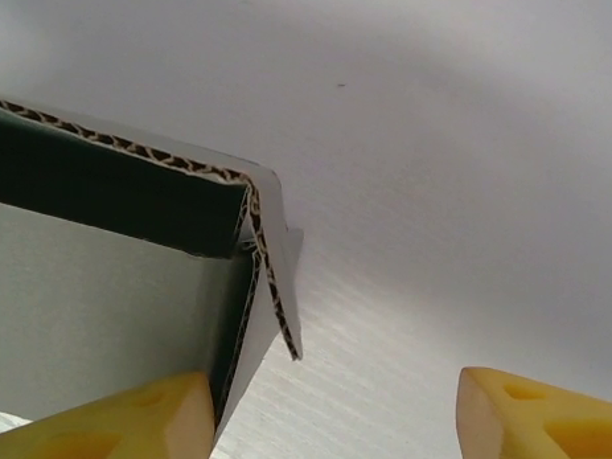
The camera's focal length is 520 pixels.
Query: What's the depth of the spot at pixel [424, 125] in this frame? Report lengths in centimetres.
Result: 19.8 centimetres.
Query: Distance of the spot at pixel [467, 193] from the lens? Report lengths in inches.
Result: 7.7 inches.
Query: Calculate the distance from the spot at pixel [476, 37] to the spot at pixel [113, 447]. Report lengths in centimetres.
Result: 19.0 centimetres.
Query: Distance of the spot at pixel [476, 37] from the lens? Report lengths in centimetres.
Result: 19.9 centimetres.
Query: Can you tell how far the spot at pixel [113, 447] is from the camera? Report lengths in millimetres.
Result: 73 millimetres.
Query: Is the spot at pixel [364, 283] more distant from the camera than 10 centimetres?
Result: Yes.
